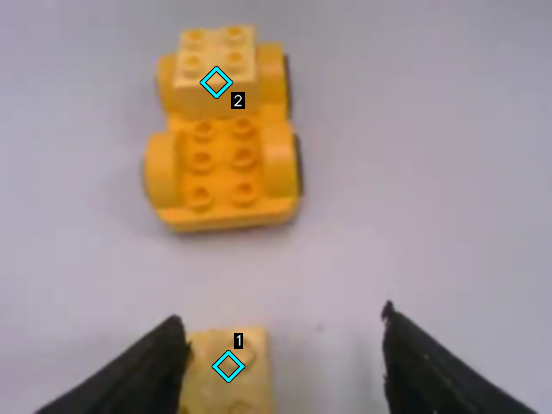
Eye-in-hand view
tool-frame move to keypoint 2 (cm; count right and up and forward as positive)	[-2.6, +6.0, +6.8]
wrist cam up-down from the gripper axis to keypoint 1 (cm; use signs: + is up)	-1.5
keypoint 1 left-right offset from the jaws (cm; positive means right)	-1.7
